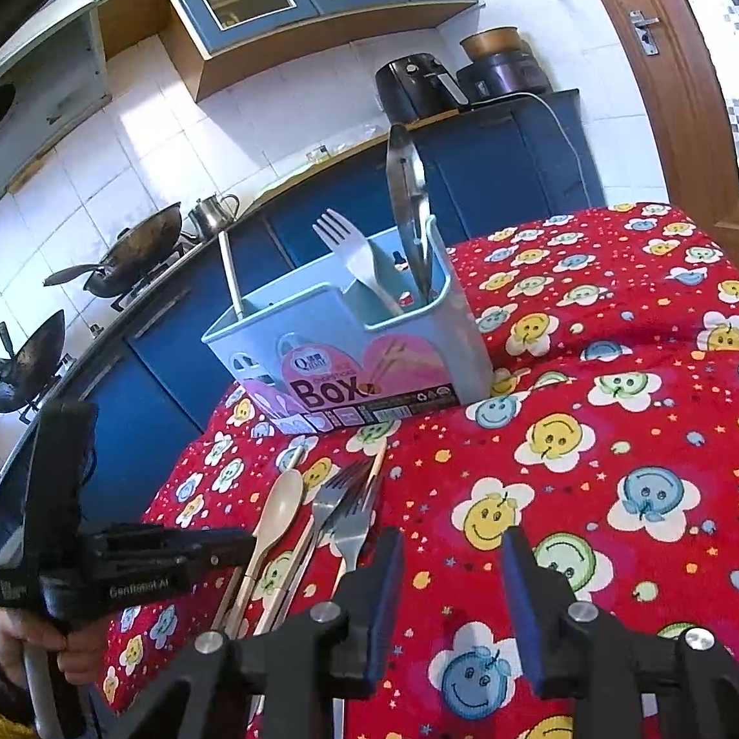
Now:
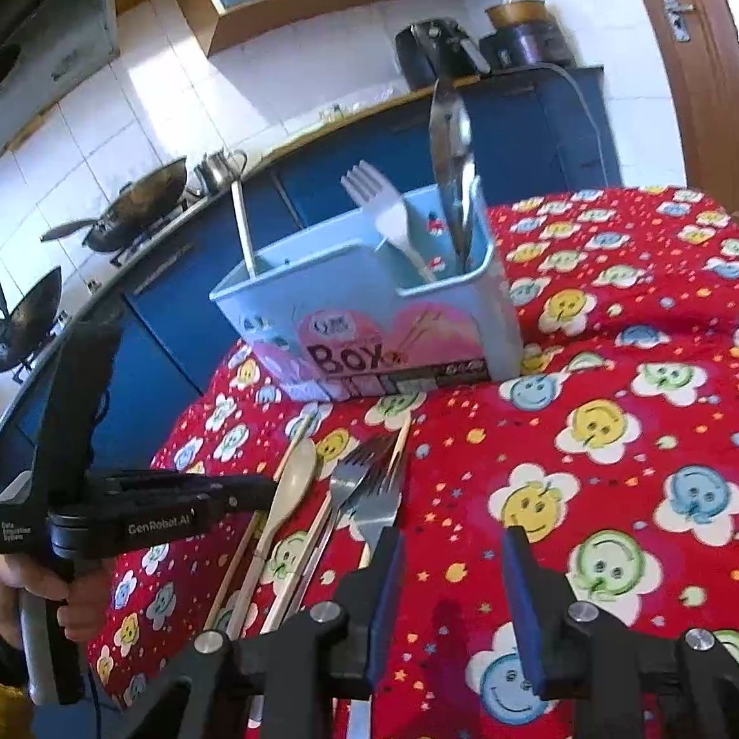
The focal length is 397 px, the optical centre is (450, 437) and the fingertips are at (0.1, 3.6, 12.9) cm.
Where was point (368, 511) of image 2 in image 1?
[346, 530]
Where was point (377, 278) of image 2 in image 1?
[347, 316]
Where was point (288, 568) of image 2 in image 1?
[275, 584]
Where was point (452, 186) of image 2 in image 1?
[411, 226]
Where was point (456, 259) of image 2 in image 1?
[420, 293]
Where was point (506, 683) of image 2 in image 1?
[465, 680]
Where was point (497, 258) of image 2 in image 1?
[459, 290]
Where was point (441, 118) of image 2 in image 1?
[396, 162]
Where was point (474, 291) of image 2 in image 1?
[433, 322]
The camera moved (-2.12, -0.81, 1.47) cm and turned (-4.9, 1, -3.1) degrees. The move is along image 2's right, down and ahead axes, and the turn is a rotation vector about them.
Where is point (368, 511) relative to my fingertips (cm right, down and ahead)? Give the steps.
In image 1: (346, 530)
Lens distortion: too large to triangulate
Depth by eye: about 18.7 cm
Right of the camera: about -4.0 cm
Down from the camera: about 3.6 cm
Offset = (right, down, depth) - fingertips = (-4.0, 3.6, 18.7) - (0.1, 3.6, 12.9) = (-4.1, 0.0, 5.8) cm
Between the fingers? no
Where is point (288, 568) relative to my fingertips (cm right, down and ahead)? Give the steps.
In image 1: (275, 584)
Lens distortion: too large to triangulate
Depth by eye: about 19.3 cm
Right of the camera: about -8.8 cm
Down from the camera: about 7.0 cm
Offset = (right, down, depth) - fingertips = (-8.8, 7.0, 19.3) - (0.1, 3.6, 12.9) = (-8.9, 3.4, 6.4) cm
Between the fingers? no
